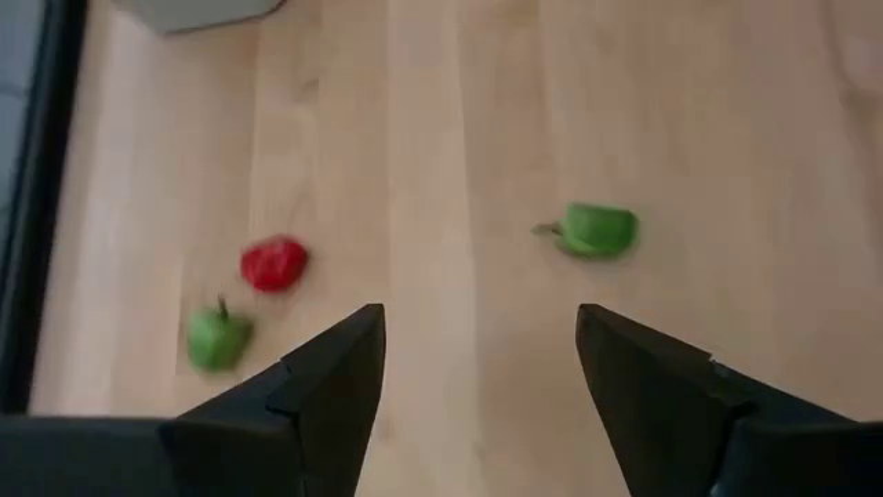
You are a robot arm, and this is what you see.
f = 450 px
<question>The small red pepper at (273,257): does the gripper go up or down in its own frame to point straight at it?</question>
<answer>down</answer>
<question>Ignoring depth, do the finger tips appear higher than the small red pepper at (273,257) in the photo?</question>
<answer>no</answer>
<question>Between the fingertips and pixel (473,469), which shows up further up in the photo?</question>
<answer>the fingertips</answer>
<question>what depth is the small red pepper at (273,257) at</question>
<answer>251 mm</answer>
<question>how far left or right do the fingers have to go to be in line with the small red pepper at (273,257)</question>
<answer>left: 107 mm</answer>
